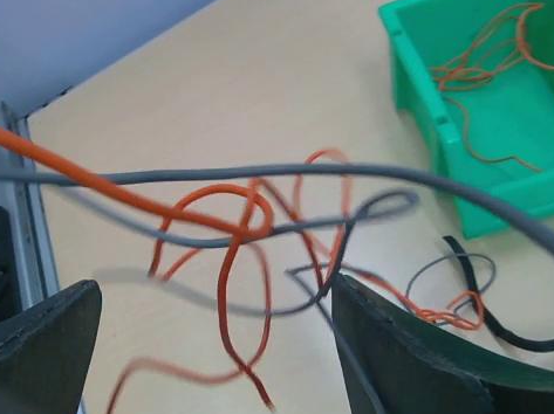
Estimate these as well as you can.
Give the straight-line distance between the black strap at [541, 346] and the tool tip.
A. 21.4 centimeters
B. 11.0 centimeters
A.
